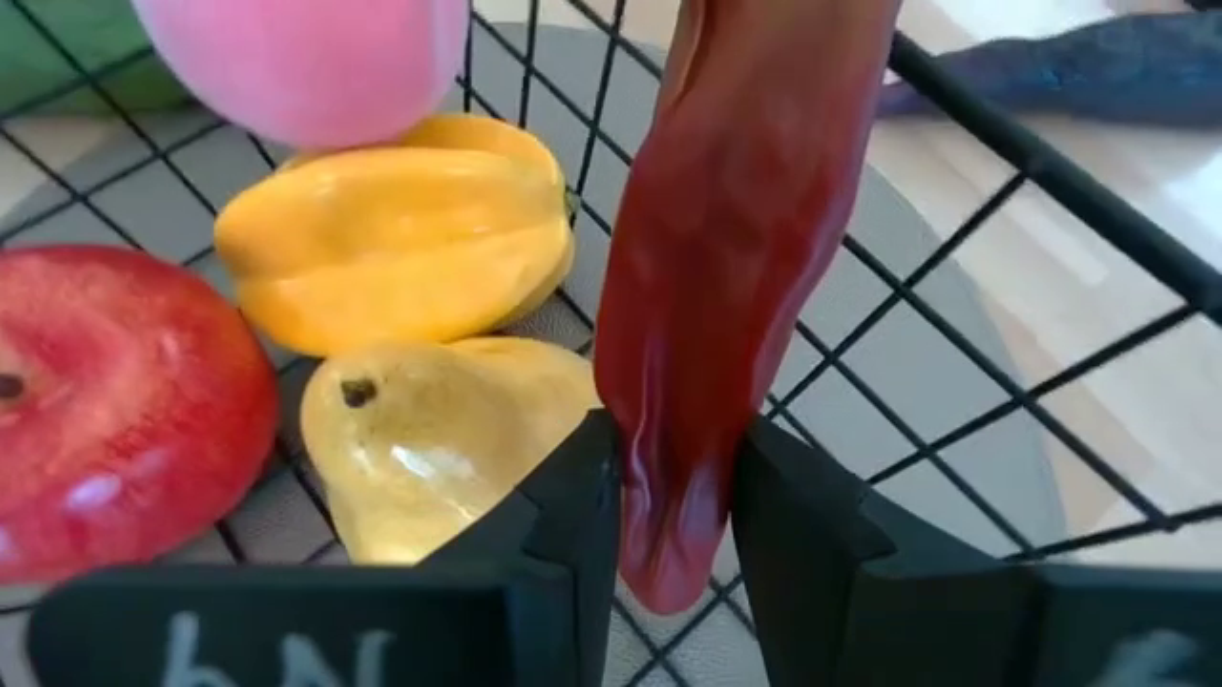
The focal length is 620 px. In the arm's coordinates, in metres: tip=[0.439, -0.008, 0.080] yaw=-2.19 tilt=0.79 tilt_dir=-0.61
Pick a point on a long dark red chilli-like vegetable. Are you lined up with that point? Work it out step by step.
Long dark red chilli-like vegetable: at (736, 268)
Where the gripper would land if lowered vertically: (667, 443)
Gap right in the image ≈ 0.008 m
Gap up in the image ≈ 0.016 m
Image right, in the arm's axes = (cos(yaw), sin(yaw)) = (cos(-2.19), sin(-2.19)) = (-0.580, -0.814)
Image up, in the arm's axes = (-sin(yaw), cos(yaw)) = (0.814, -0.580)
Move = gap right · image right + gap up · image up = 0.008 · (-0.580, -0.814) + 0.016 · (0.814, -0.580) = (0.008, -0.016) m
New position = tip + move = (0.439, -0.008) + (0.008, -0.016) = (0.447, -0.024) m
Distance to move = √(0.008² + (-0.016)²) = 0.018 m
Lined up (within 0.02 m)? 0.018 < 0.02, so yes
